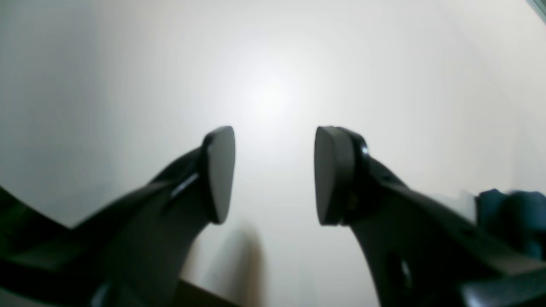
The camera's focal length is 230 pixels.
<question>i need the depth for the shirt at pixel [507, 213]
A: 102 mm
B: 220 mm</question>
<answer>B</answer>
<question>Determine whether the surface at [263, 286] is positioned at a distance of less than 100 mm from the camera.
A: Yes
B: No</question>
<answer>B</answer>
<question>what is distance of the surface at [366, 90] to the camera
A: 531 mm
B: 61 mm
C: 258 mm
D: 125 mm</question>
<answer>C</answer>
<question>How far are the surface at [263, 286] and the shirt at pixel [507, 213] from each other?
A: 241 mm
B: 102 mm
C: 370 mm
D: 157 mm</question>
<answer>A</answer>
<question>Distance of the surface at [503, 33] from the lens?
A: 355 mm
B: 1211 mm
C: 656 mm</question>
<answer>A</answer>
